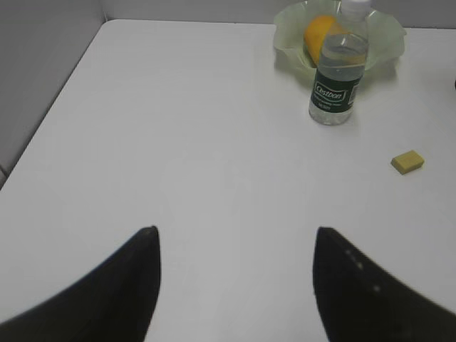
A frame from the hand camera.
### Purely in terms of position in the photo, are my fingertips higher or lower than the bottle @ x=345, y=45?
lower

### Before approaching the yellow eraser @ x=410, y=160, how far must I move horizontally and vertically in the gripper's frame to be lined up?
right by 8.7 inches, down by 3.4 inches

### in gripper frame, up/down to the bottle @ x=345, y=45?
up by 1.8 inches

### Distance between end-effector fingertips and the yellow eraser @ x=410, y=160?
15.2 inches

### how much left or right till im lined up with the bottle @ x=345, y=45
right by 5.3 inches

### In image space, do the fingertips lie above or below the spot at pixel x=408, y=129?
below

